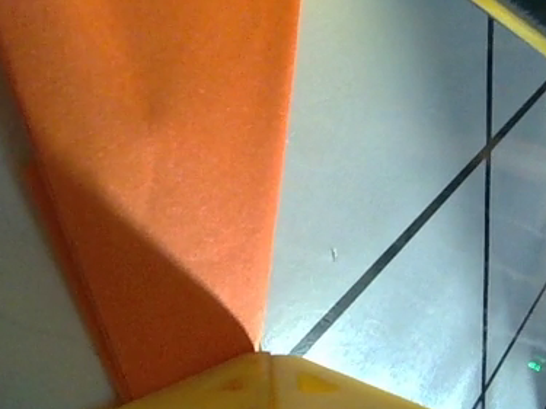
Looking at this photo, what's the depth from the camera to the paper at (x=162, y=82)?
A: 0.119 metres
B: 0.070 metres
B
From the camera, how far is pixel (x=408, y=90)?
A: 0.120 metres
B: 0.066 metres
A
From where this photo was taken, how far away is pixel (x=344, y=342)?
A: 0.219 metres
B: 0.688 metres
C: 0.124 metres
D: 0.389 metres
C
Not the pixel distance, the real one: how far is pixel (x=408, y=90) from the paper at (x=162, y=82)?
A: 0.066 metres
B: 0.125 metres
A
